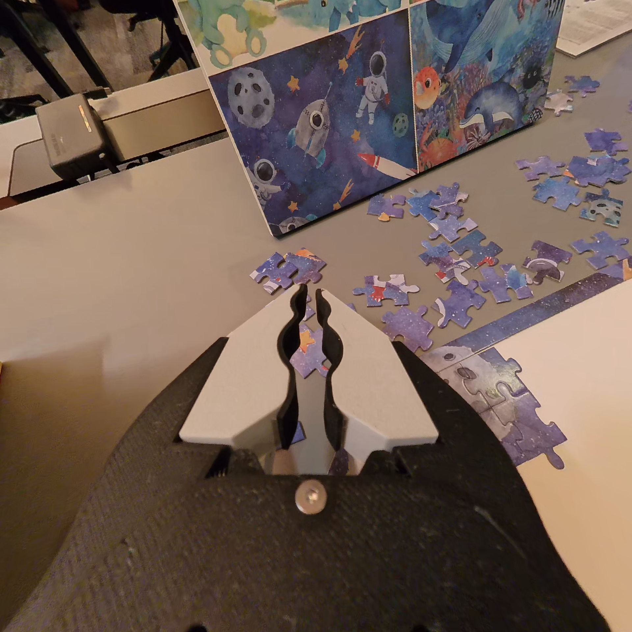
Please tell me the depth of pixel (302,402) as seen from the camera. Use cm. Answer: ~17.7 cm
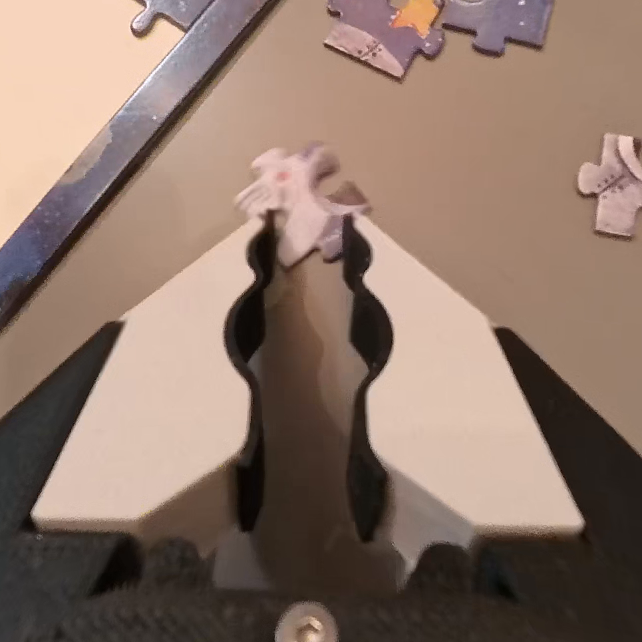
Please tell me the depth of pixel (79,629) as seen from the camera. Use cm. Answer: ~5.3 cm
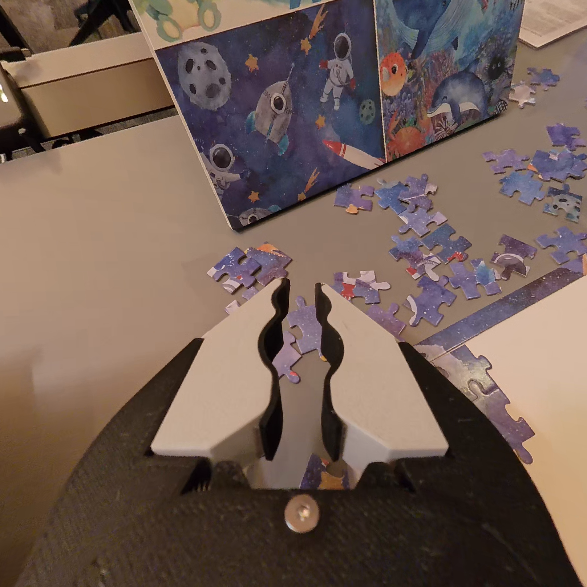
Please tell me the depth of pixel (286,255) as seen from the camera. Use cm. Answer: ~23.0 cm
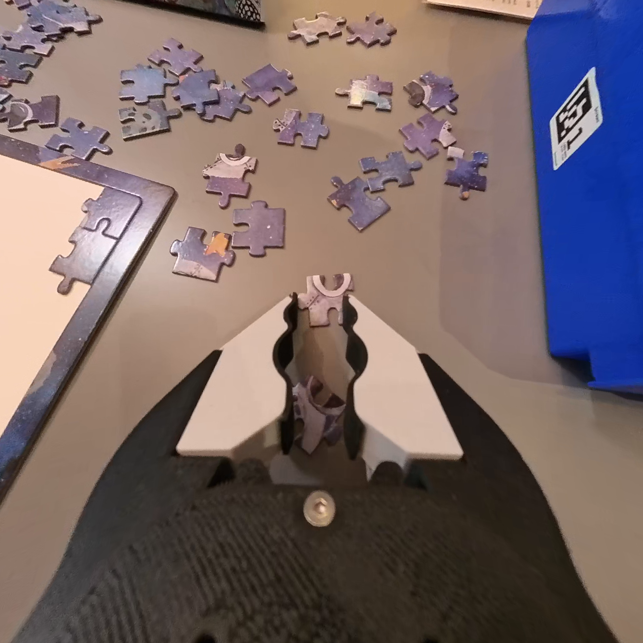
Please tell me the depth of pixel (326,149) as seen from the camera. Use cm. Answer: ~18.7 cm
